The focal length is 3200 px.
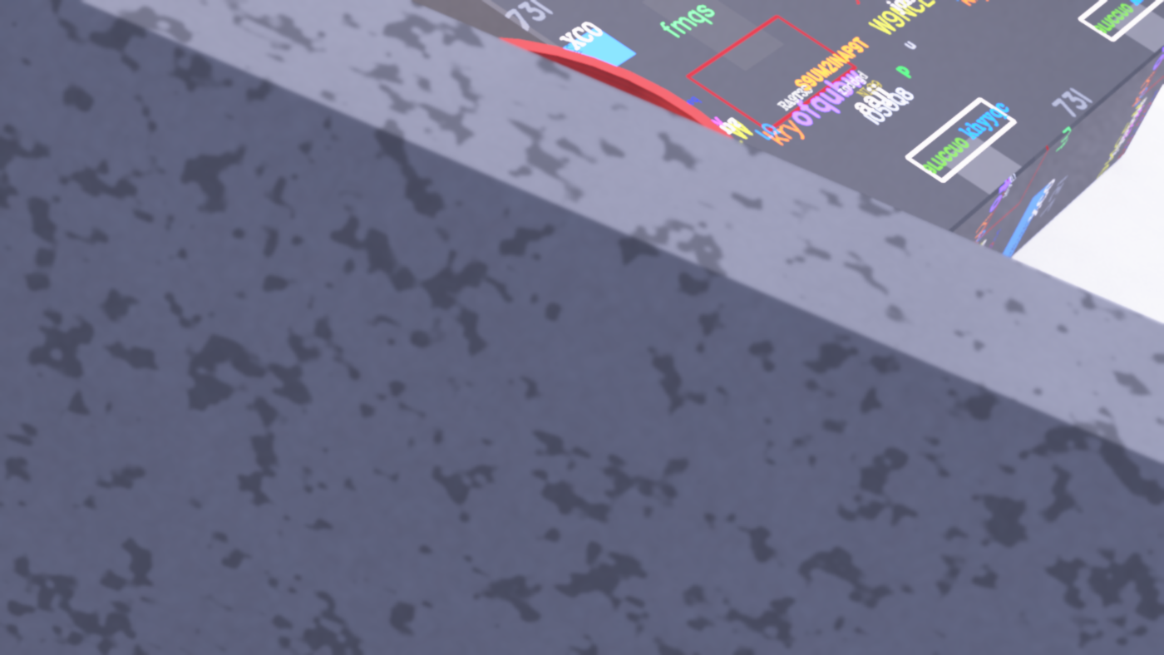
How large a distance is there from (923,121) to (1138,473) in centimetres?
48.2

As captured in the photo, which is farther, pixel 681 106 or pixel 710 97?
pixel 710 97

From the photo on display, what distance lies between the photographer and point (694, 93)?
72.0cm

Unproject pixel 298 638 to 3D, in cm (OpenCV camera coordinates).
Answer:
(-2.6, 2.9, 29.8)

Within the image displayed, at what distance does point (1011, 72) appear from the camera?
775mm

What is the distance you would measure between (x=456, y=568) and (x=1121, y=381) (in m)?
0.06

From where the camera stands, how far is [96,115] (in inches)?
10.61

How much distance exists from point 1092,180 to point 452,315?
58.5 cm

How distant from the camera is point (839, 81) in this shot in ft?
2.44

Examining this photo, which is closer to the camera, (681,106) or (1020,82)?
(681,106)

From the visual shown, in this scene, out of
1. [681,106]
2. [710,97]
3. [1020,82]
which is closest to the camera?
[681,106]

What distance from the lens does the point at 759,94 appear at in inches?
28.71

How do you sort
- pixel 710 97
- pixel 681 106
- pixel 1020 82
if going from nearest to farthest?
1. pixel 681 106
2. pixel 710 97
3. pixel 1020 82

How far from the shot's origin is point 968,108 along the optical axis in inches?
29.74

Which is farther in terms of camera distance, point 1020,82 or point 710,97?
point 1020,82

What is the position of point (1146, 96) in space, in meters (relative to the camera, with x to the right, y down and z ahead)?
(0.146, -0.060, 0.831)

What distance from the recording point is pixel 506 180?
10.41 inches

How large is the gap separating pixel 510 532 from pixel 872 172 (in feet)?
1.46

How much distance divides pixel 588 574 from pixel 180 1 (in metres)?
0.06

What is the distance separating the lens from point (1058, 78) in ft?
2.56

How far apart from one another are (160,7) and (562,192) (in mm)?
37

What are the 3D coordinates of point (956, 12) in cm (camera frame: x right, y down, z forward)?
(9.2, -7.7, 78.8)

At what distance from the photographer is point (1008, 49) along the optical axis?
2.568 feet
